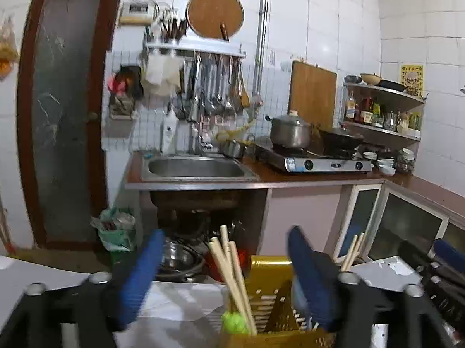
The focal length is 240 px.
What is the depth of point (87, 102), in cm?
120.5
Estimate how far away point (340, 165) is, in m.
1.245
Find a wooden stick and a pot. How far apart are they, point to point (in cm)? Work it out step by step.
Wooden stick: pixel (231, 247), depth ≈ 24.6 cm
Pot: pixel (291, 132), depth ≈ 122.5 cm
Offset across the image ≈ 45.7 cm
Depth offset = 122.5 - 24.6 = 97.9 cm
Straight-line distance = sqrt(offset across the image^2 + depth offset^2) = sqrt(45.7^2 + 97.9^2) = 108.0 cm
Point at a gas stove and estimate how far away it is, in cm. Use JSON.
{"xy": [287, 160], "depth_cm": 112.5}
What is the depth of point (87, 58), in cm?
112.7
